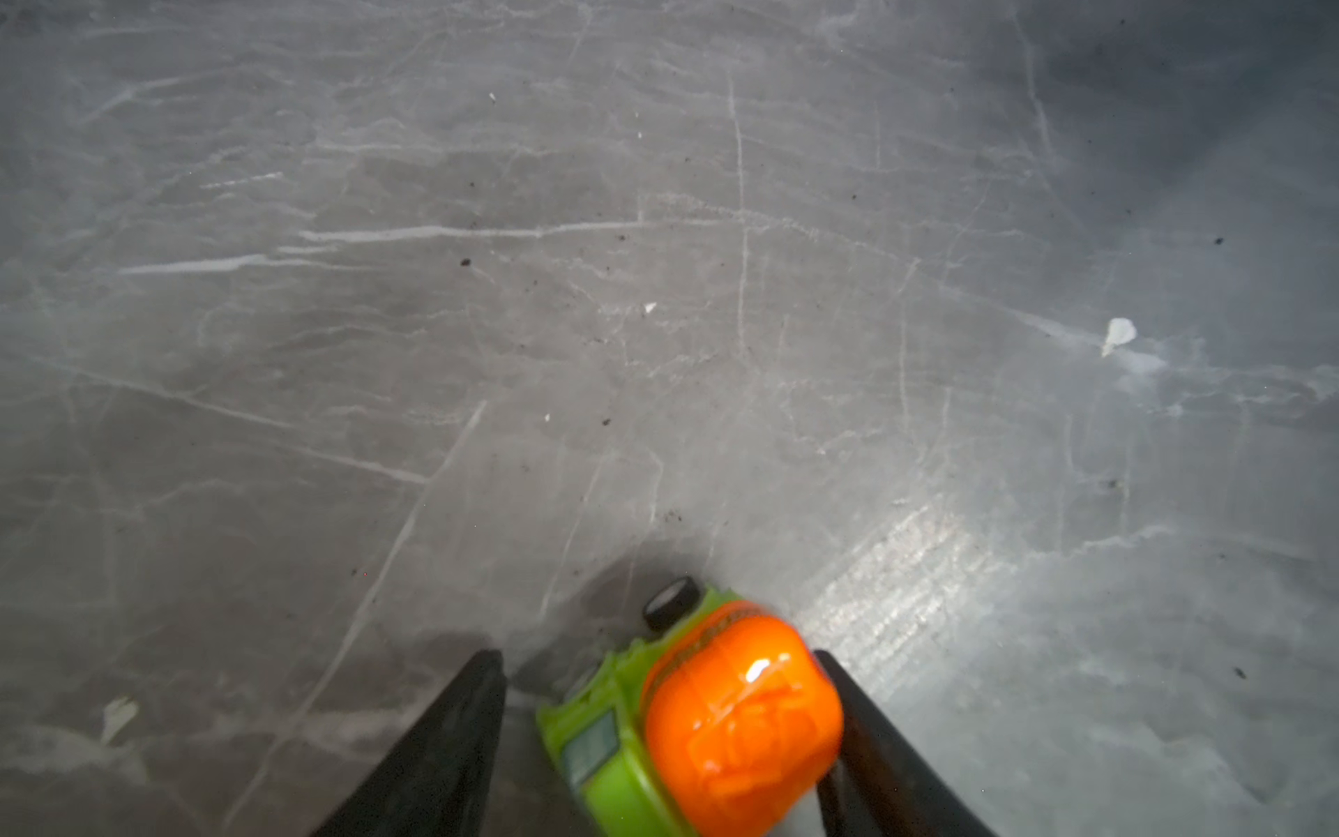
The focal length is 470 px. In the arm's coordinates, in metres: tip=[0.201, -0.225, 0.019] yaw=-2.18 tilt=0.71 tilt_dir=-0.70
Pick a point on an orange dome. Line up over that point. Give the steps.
Orange dome: at (731, 717)
Spot straight below the gripper: (648, 680)
Gap right in the picture ≈ 0.009 m
Gap up in the picture ≈ 0.003 m
Picture right, in the arm's axes = (cos(yaw), sin(yaw)) = (cos(-2.18), sin(-2.18)) = (-0.572, -0.820)
Picture up, in the arm's axes = (-sin(yaw), cos(yaw)) = (0.820, -0.572)
Move = gap right * picture right + gap up * picture up = 0.009 * (-0.572, -0.820) + 0.003 * (0.820, -0.572) = (-0.003, -0.009) m
Target = tip + move = (0.201, -0.225) + (-0.003, -0.009) = (0.198, -0.234) m
Distance to move = sqrt((-0.003)^2 + (-0.009)^2) = 0.009 m
Lined up to begin with (within 0.02 m)? 0.009 < 0.02, so yes
